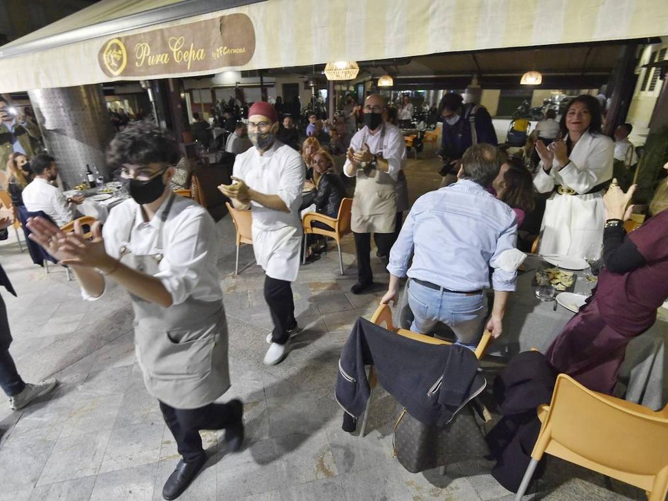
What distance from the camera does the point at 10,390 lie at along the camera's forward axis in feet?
8.38

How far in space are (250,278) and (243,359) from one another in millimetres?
1553

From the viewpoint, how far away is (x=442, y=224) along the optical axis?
2.12 metres

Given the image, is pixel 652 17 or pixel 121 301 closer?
pixel 652 17

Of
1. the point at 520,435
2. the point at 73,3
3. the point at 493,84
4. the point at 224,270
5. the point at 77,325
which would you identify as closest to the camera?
the point at 520,435

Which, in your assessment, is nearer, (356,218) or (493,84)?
(356,218)

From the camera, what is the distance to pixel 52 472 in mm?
2184

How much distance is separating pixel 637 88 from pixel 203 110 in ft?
56.4

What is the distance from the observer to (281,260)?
9.49ft

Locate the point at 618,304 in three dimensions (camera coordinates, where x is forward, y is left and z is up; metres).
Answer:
(1.84, -1.37, -0.26)

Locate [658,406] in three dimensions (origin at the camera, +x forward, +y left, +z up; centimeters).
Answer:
(211, -179, -86)

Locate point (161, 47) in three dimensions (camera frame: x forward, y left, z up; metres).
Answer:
(2.46, 1.19, 1.40)

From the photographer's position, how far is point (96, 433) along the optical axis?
244cm

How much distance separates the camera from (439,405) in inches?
69.4

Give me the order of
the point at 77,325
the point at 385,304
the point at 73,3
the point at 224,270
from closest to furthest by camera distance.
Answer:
the point at 385,304
the point at 77,325
the point at 224,270
the point at 73,3

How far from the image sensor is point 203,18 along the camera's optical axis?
7.47 feet

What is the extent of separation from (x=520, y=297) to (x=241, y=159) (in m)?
2.30

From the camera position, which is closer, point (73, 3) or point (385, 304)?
point (385, 304)

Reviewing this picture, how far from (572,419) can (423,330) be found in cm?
94

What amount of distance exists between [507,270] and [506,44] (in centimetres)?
111

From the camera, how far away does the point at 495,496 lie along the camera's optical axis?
212 cm

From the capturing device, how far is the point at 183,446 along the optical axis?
2.01m

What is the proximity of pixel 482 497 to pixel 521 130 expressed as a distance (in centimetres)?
1343
